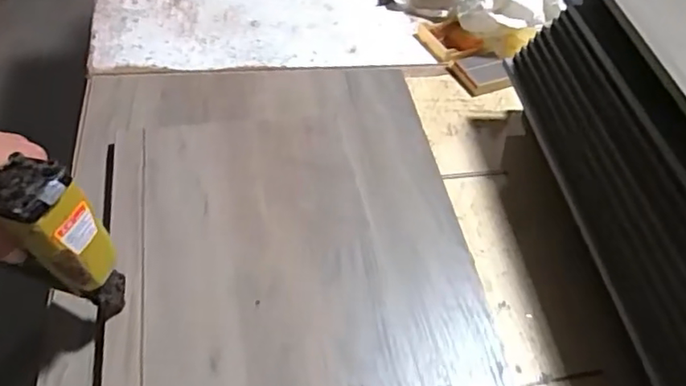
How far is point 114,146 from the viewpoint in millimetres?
607

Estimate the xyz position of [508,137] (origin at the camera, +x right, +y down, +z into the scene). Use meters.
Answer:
(0.200, -0.066, 0.674)

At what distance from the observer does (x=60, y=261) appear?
0.386 metres

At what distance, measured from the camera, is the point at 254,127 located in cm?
62.0

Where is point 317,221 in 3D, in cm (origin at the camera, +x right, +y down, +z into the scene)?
(-2.4, 2.7, 54.5)

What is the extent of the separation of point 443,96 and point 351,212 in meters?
0.242

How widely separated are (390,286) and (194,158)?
23.4 centimetres

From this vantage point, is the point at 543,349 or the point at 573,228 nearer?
the point at 543,349

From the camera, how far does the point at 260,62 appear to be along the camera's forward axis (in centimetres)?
71.5

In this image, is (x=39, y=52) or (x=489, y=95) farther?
(x=39, y=52)

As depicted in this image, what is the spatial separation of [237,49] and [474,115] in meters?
0.310

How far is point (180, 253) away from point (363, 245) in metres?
0.162

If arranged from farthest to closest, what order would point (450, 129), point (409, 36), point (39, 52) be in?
point (39, 52) → point (409, 36) → point (450, 129)

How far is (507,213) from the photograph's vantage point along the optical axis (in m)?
0.618

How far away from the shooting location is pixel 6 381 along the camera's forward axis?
52.41 inches

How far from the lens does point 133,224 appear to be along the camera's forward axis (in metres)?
0.527

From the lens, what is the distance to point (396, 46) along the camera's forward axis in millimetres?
766

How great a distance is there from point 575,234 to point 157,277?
1.312 ft

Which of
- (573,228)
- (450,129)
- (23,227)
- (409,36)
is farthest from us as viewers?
(409,36)

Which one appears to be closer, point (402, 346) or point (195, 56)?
point (402, 346)

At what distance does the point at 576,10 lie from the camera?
1.857 ft

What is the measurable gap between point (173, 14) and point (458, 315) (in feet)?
1.792

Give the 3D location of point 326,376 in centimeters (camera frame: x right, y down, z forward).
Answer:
(-1.2, 14.2, 45.0)
